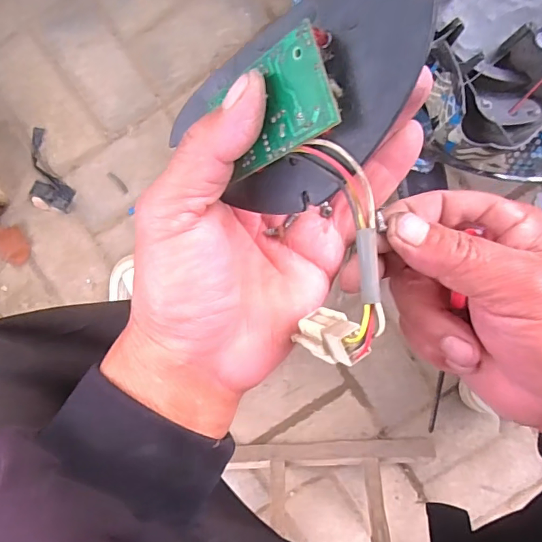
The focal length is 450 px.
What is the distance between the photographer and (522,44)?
15.65 inches

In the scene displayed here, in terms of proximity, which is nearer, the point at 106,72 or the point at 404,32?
the point at 404,32

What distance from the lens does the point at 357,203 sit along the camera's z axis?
0.15 meters

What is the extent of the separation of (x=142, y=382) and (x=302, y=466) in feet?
1.93

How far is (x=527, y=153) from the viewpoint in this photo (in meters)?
0.51

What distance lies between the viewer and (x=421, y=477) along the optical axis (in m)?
0.71

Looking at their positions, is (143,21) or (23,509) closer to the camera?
(23,509)

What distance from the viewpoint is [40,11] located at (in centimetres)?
66.2

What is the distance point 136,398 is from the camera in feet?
0.62

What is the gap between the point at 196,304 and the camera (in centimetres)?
17.8

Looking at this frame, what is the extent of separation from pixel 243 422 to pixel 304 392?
110 mm

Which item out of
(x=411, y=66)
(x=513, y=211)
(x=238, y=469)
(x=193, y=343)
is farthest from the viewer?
(x=238, y=469)

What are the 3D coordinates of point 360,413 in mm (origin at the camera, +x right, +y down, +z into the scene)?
(138, 218, 697)

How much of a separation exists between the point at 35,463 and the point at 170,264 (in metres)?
0.09

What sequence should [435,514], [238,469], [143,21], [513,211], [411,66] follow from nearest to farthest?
[411,66], [513,211], [435,514], [143,21], [238,469]

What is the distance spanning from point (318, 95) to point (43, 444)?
0.17 meters

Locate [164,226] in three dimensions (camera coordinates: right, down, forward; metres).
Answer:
(-0.040, -0.017, 0.172)

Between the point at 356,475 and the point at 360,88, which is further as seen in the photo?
the point at 356,475

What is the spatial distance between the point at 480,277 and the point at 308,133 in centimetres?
9.6

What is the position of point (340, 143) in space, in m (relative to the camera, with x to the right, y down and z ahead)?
(0.025, -0.046, 0.163)

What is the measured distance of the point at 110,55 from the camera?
0.66 m

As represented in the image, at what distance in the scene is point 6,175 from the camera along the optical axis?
677mm

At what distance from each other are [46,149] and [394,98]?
65.6cm
